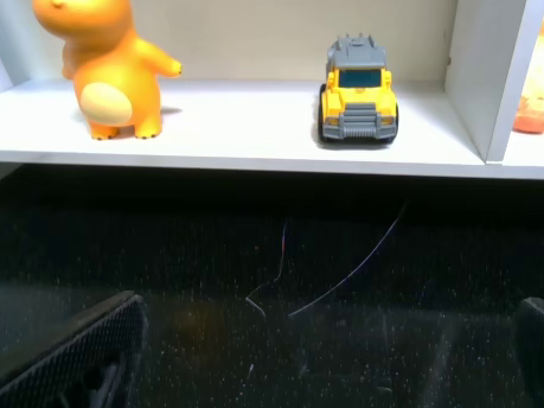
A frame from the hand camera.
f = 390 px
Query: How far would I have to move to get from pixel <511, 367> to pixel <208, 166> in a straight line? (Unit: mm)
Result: Approximately 262 millimetres
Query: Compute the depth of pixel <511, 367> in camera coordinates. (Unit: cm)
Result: Approximately 23.9 centimetres
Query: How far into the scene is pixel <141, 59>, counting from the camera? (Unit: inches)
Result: Approximately 12.4 inches
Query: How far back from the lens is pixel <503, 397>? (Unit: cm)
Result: Approximately 22.3 centimetres
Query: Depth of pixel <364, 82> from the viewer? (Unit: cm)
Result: Approximately 28.4 centimetres
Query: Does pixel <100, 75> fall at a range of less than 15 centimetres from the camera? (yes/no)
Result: No
